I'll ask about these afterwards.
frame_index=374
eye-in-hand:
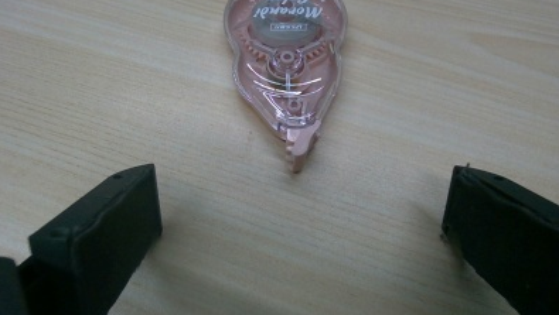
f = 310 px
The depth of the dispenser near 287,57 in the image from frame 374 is 5 in.
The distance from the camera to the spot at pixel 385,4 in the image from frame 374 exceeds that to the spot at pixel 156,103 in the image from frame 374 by 1 in.
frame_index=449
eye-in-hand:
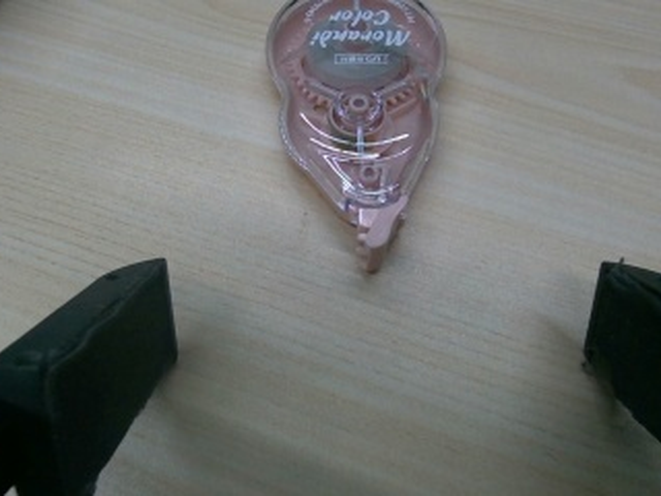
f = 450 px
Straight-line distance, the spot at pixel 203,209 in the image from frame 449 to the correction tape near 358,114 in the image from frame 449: 2 in.
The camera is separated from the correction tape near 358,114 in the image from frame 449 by 5 in.
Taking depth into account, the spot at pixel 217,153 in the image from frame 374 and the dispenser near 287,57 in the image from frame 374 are 2 in apart.
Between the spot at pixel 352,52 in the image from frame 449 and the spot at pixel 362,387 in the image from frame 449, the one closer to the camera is the spot at pixel 362,387 in the image from frame 449.
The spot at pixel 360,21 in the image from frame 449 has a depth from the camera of 5 in.
